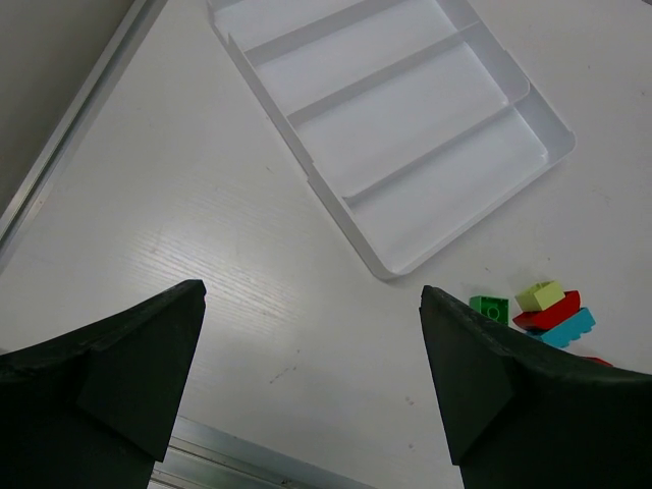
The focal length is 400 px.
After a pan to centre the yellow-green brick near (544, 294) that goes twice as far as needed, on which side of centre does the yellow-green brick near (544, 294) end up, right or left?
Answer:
left
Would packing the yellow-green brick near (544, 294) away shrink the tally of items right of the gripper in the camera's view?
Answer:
yes
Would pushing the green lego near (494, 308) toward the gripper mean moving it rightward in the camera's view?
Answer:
no
